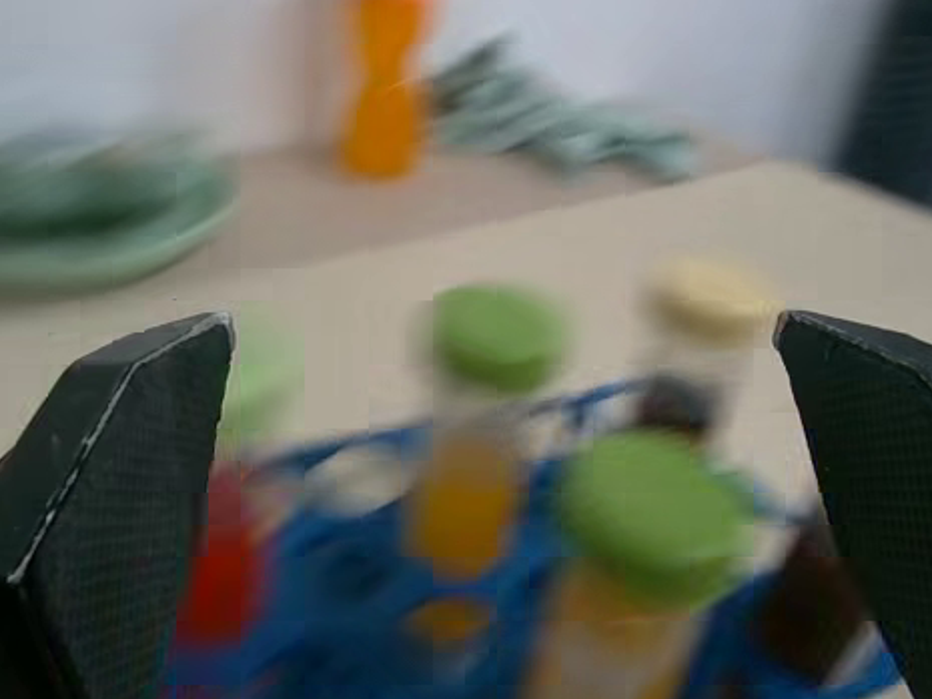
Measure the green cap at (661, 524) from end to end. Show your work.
True size ≈ 3.4 cm
Opposite edges: (585, 451), (728, 588)
Apparent size = √((728 − 585)² + (588 − 451)²) = 198 px
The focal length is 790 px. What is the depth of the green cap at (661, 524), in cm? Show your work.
Distance = focal length × true size / apparent size = 790 × 3.4 / 198 = 13.6 cm
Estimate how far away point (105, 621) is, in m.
0.065
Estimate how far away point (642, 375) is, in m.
0.230
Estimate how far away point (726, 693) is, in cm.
19.0
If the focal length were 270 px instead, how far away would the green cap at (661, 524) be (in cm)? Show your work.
Distance = focal length × true size / apparent size = 270 × 3.4 / 198 = 4.6 cm
